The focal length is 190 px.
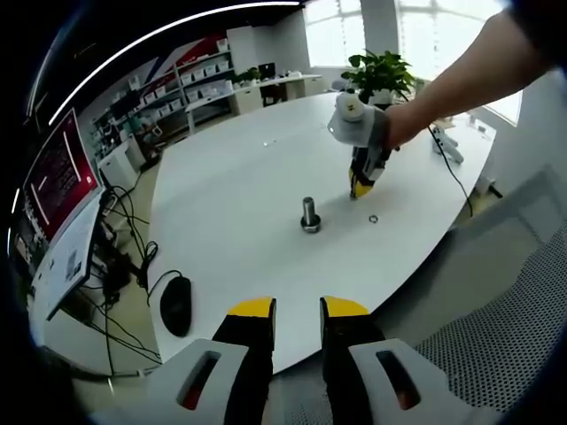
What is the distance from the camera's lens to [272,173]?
49.7cm

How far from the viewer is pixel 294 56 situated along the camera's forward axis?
3149mm

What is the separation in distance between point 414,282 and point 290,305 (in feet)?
0.689

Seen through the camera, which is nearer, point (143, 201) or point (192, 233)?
point (192, 233)

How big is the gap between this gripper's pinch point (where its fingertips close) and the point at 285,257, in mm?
195

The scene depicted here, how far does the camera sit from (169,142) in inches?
135.21

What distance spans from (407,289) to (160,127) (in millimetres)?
5445

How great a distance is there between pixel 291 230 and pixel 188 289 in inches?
8.83

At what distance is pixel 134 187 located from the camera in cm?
235.9

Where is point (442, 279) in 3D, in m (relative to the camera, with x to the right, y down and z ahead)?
(0.266, 0.113, 0.244)

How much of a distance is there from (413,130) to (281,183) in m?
0.323

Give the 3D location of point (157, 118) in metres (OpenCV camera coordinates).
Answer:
(-3.518, -2.520, 3.381)

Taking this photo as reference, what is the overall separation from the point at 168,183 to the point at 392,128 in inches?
27.47

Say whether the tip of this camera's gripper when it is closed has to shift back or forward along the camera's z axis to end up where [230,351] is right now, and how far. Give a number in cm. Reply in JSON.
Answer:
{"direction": "back", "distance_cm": 7.0}

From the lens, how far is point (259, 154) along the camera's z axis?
0.587m

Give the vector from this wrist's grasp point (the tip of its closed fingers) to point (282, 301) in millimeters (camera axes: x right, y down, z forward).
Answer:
(-15, 79, 140)

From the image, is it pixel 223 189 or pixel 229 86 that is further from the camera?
pixel 229 86

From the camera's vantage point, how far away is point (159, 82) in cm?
288.8

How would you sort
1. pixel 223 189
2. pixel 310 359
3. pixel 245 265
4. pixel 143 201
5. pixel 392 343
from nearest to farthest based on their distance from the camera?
1. pixel 392 343
2. pixel 310 359
3. pixel 245 265
4. pixel 223 189
5. pixel 143 201

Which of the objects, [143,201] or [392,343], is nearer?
[392,343]

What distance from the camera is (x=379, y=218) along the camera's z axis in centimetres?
34.6

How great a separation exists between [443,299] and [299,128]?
2.392 ft

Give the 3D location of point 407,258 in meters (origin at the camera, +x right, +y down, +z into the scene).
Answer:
(0.197, 0.074, 0.276)

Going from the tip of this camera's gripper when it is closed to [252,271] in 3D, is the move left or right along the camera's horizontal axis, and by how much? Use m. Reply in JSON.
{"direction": "left", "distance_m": 0.068}

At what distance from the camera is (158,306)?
0.266m

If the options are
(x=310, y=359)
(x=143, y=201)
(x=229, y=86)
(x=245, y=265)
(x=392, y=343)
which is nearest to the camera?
(x=392, y=343)

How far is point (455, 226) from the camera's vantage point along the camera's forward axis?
1.008 ft
